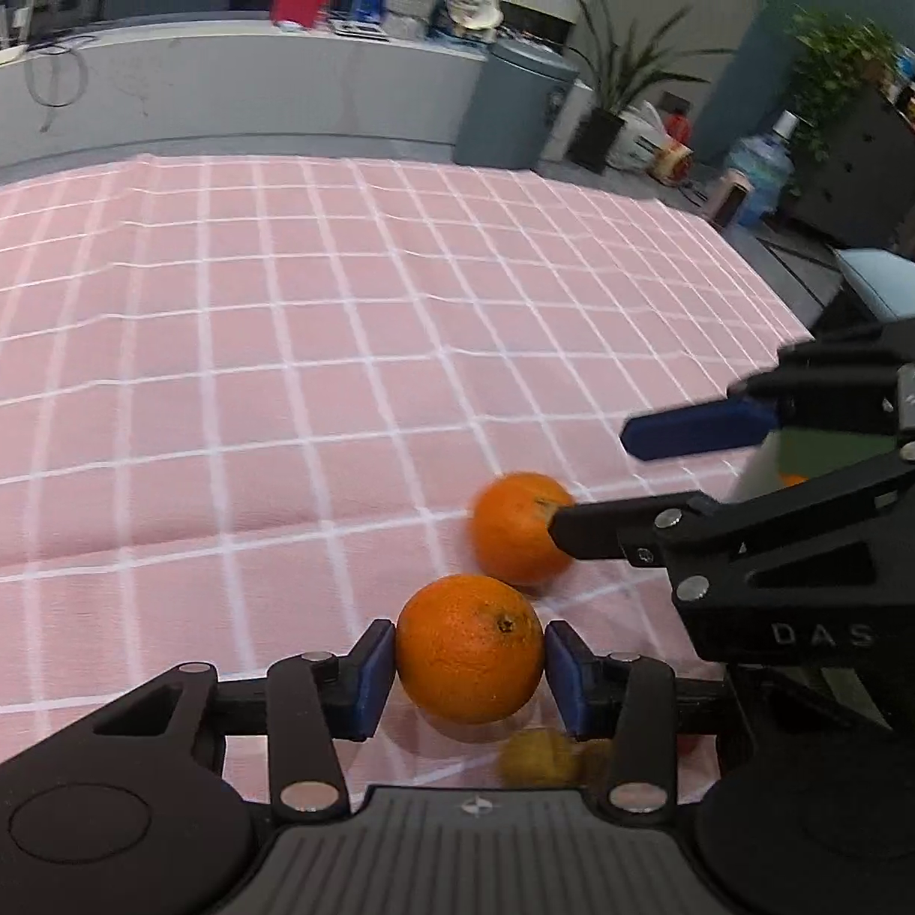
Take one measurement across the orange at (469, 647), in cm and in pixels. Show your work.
Actual size ≈ 4.0 cm
Edge pixels: (469, 575), (469, 724)
Size in pixels = 724 - 575 = 149 px
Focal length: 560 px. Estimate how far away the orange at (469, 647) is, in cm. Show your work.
Depth = focal length * actual size / size in pixels = 560 * 4.0 / 149 = 15.0 cm
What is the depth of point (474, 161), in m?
1.344
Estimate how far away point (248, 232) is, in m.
0.291
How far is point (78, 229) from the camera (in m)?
0.252
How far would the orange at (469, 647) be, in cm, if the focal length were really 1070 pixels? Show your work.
Depth = focal length * actual size / size in pixels = 1070 * 4.0 / 149 = 28.7 cm
